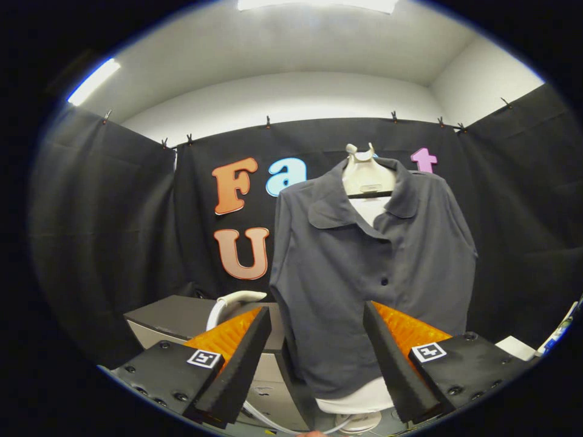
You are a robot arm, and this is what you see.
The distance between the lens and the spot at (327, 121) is 104.9 centimeters.
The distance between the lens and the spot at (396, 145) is 94.5 centimeters.
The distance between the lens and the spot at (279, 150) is 108.7 centimeters.
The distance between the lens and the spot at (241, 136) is 113.8 centimeters.
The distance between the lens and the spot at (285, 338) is 37.3 centimeters.
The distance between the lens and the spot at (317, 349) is 30.3 centimeters.
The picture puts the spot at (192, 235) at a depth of 110.5 centimeters.
